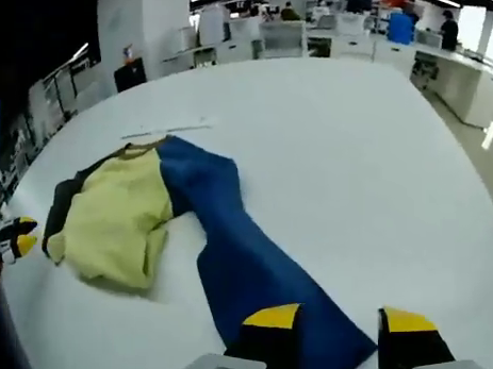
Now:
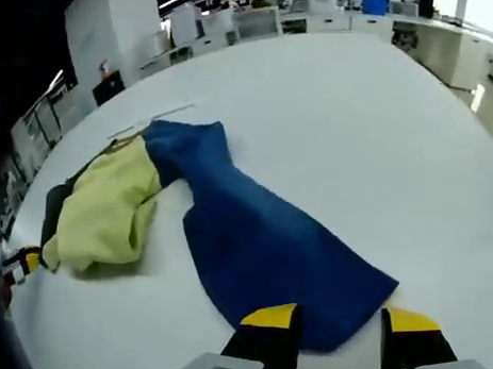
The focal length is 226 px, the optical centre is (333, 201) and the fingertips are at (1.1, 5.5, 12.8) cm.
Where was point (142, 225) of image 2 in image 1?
[154, 254]
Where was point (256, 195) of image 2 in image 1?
[265, 249]
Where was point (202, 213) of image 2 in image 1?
[214, 257]
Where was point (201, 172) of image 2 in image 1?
[214, 213]
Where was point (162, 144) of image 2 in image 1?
[176, 170]
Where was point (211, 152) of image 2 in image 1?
[224, 193]
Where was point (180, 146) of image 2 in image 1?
[194, 177]
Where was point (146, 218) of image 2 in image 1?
[158, 247]
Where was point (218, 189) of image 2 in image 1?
[230, 236]
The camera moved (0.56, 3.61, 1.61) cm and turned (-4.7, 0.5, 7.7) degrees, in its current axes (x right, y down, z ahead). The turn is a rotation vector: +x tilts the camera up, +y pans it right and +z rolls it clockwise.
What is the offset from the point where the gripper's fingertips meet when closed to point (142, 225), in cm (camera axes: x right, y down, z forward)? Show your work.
Match in image 1: (154, 254)
Lens distortion: too large to triangulate
Estimated depth ~ 14.2 cm
Right of the camera ~ -16.5 cm
Down from the camera ~ 2.1 cm
Offset = (right, down, depth) - fingertips = (-16.5, 2.1, 14.2) - (1.1, 5.5, 12.8) = (-17.6, -3.4, 1.4) cm
Between the fingers? no
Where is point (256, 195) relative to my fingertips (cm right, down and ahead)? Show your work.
Match in image 1: (265, 249)
Lens distortion: too large to triangulate
Estimated depth ~ 15.4 cm
Right of the camera ~ -5.5 cm
Down from the camera ~ -0.5 cm
Offset = (right, down, depth) - fingertips = (-5.5, -0.5, 15.4) - (1.1, 5.5, 12.8) = (-6.6, -6.0, 2.6) cm
Between the fingers? no
